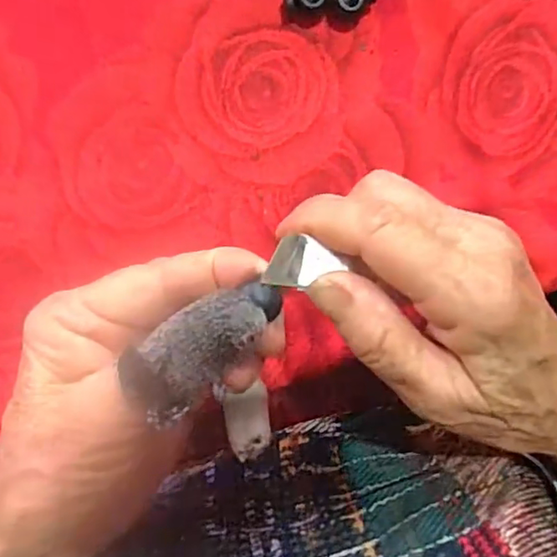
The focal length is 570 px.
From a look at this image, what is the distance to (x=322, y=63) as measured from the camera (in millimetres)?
255

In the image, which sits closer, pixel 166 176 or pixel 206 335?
pixel 206 335

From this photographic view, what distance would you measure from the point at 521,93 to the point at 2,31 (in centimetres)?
22.7

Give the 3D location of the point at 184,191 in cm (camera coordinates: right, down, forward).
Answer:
(-4.1, -3.9, 25.9)

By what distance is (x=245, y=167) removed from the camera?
0.257m

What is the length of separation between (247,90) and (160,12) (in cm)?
4.9

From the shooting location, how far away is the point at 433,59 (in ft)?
0.824

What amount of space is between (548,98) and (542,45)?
23 millimetres

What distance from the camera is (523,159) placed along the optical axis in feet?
0.824

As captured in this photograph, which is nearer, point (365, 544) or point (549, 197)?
point (365, 544)

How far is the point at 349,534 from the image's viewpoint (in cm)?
22.3

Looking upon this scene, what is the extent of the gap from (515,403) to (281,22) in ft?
0.618

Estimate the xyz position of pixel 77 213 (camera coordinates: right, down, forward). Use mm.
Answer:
(-88, -29, 258)

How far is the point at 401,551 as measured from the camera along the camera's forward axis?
0.204 meters

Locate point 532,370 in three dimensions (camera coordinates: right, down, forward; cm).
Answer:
(8.1, 2.9, 17.5)

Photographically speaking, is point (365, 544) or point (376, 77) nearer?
point (365, 544)

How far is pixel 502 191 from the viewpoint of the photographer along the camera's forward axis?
0.836 ft

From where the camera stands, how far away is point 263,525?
0.758 feet

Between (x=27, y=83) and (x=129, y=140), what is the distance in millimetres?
48

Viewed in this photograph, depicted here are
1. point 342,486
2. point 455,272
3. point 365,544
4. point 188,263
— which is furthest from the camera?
point 342,486

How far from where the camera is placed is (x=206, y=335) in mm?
176

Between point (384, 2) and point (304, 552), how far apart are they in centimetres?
23.6

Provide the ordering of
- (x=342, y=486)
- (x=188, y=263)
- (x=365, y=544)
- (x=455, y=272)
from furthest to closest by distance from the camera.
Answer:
1. (x=342, y=486)
2. (x=365, y=544)
3. (x=188, y=263)
4. (x=455, y=272)
